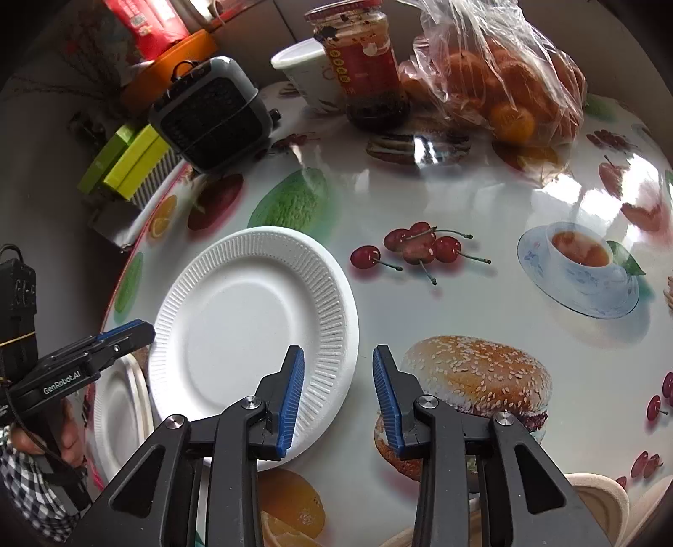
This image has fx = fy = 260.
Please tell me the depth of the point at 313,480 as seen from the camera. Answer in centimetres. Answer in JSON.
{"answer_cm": 12.0}
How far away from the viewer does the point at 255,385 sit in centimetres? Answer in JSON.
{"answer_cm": 15.3}
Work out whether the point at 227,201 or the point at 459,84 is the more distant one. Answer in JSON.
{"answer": "point at 227,201"}
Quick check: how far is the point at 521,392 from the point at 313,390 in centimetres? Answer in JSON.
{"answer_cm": 11.5}
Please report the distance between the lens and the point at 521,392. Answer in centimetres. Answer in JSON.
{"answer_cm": 10.2}
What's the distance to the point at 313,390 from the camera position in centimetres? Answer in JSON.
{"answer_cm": 13.5}
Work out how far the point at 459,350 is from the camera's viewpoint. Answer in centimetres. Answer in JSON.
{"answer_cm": 12.4}
